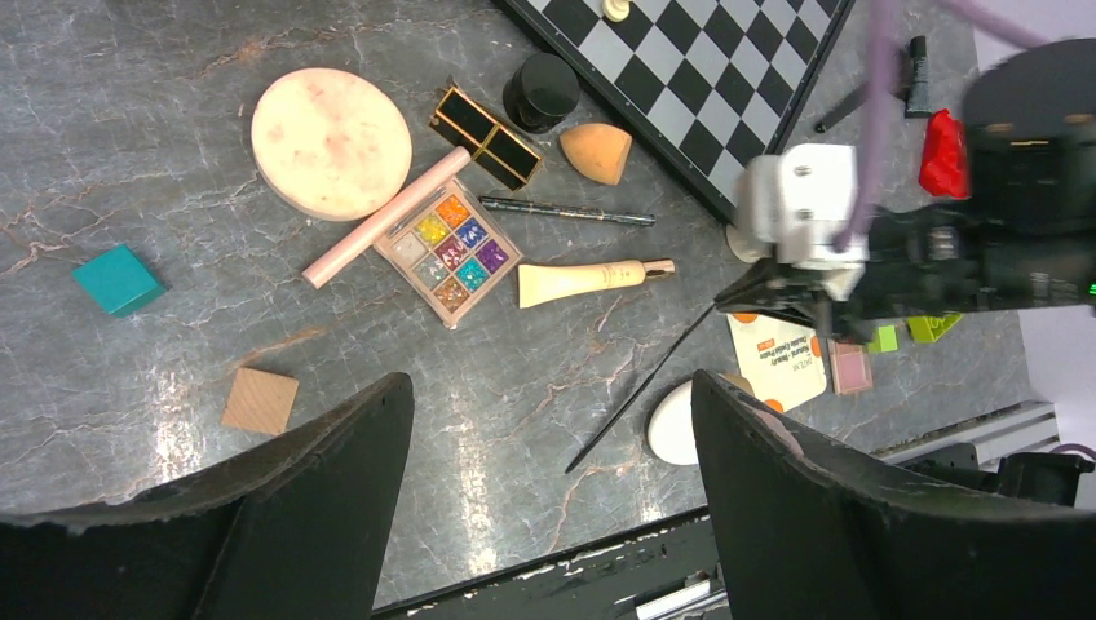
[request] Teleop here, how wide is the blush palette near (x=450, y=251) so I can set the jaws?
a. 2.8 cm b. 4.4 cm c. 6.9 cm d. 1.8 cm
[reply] c
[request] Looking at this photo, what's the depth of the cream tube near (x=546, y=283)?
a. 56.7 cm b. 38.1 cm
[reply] b
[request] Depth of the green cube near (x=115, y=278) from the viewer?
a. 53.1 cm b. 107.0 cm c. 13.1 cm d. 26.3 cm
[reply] d
